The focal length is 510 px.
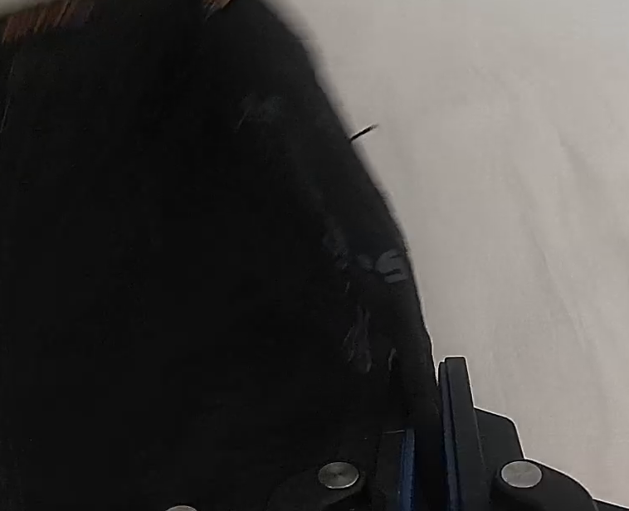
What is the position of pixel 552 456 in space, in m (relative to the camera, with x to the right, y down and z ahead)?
(0.094, 0.085, 0.181)

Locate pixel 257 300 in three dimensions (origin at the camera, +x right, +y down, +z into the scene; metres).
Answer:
(-0.022, 0.017, 0.191)

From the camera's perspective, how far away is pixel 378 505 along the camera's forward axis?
70 mm

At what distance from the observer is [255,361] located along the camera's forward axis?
0.18m

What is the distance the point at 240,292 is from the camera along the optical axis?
193 mm

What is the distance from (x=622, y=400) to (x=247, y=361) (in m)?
0.16

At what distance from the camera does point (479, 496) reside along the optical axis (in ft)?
0.23

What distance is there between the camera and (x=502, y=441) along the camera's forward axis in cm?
8.3

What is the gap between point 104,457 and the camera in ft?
0.57

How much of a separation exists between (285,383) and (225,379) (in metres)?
0.02

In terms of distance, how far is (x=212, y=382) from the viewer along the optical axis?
183 mm

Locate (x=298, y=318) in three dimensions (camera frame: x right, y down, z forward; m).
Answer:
(-0.006, 0.023, 0.189)

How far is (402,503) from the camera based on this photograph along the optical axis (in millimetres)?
69

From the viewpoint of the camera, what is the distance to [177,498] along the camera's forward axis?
6.54 inches
